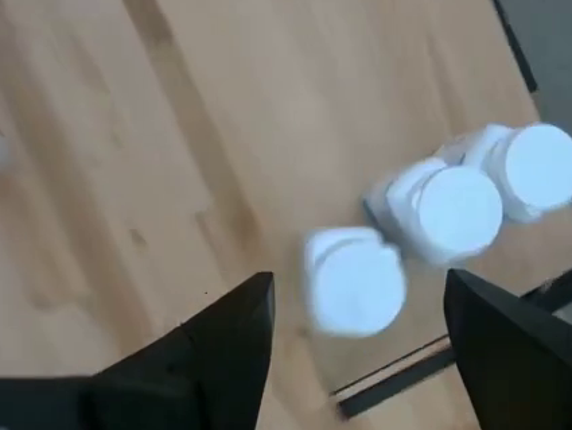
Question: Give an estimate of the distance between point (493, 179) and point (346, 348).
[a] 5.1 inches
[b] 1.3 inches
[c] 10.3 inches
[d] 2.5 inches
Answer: a

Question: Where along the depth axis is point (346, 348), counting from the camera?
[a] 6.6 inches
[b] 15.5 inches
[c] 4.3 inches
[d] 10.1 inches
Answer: d

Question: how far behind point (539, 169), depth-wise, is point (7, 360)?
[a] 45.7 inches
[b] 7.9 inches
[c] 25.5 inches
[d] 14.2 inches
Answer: b

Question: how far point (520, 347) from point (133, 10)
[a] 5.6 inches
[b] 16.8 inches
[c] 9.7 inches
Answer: b

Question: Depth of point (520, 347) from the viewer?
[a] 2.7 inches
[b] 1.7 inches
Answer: a

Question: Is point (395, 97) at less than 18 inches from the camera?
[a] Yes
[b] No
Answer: a

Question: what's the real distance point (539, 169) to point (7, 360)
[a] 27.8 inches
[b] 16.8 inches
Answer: b

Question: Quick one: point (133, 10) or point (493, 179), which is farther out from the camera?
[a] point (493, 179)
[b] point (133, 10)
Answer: b

